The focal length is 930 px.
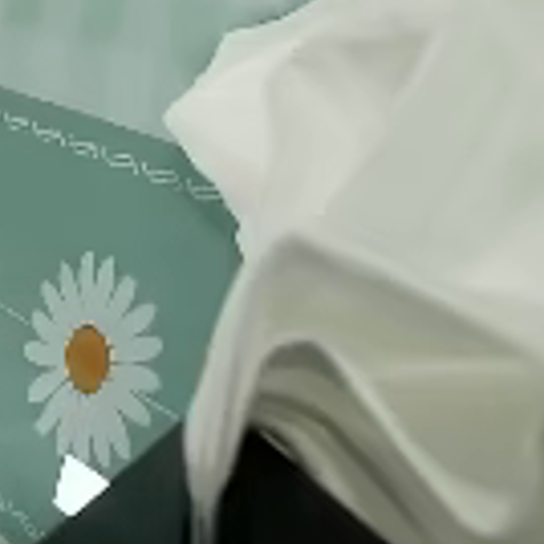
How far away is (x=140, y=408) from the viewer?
51.5cm

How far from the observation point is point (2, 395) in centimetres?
60.0

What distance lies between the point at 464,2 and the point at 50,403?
1.120 feet

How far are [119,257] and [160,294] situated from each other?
0.041 m

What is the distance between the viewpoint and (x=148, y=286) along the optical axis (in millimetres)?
515

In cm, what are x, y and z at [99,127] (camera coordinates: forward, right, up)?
(54.8, -10.3, 8.6)

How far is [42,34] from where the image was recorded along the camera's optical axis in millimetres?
586

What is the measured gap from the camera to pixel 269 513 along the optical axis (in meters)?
0.147

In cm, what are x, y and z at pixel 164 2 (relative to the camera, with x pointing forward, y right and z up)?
(51.5, -6.0, 15.1)

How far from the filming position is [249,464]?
16.7 centimetres

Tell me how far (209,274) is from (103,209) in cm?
9.5

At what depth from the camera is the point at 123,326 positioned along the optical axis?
1.730ft

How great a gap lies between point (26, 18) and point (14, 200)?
0.394ft

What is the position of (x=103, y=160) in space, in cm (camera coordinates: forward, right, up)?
(54.3, -9.9, 6.6)

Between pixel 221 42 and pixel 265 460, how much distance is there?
0.352 meters

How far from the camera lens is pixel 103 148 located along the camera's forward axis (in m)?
0.544

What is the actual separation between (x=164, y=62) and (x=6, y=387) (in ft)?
0.784

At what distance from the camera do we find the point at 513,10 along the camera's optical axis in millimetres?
379
